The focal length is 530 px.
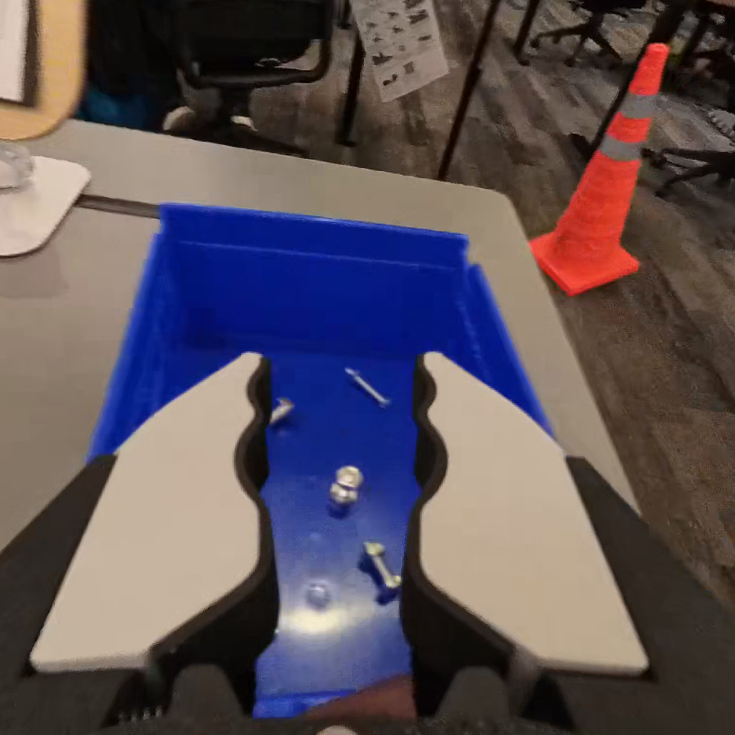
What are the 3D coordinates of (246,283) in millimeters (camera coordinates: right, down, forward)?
(-89, -58, 381)

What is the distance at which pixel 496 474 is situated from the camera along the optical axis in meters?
0.089

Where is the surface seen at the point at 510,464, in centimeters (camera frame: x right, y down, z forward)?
(2.4, 1.7, 9.1)

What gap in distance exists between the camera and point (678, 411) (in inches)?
61.82

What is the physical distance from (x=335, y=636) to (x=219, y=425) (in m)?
0.215

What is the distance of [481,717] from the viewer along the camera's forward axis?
0.178 ft

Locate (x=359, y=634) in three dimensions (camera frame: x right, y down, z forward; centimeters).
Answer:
(-0.5, 14.3, 27.1)

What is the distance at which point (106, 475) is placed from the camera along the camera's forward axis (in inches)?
3.34

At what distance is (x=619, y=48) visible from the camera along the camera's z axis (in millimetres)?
4682

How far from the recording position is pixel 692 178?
2632mm

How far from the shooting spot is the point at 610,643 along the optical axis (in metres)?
0.063

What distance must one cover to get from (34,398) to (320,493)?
0.198m

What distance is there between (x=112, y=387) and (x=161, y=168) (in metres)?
0.424

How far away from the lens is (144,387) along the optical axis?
27.8 centimetres

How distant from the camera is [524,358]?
0.466 m
